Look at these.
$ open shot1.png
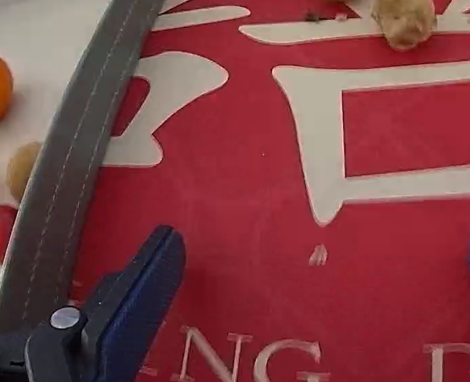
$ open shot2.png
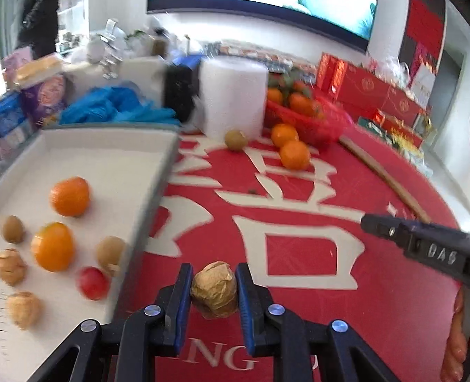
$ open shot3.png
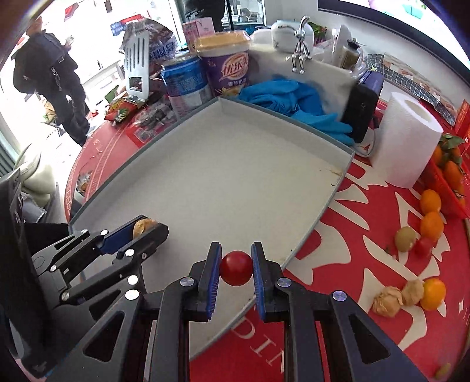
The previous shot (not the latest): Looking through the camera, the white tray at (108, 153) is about 21.7 cm away.
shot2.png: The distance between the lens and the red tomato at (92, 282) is 10.0 cm.
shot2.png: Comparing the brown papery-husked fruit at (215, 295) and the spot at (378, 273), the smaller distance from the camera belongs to the brown papery-husked fruit at (215, 295).
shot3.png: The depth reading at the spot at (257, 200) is 17.9 cm.
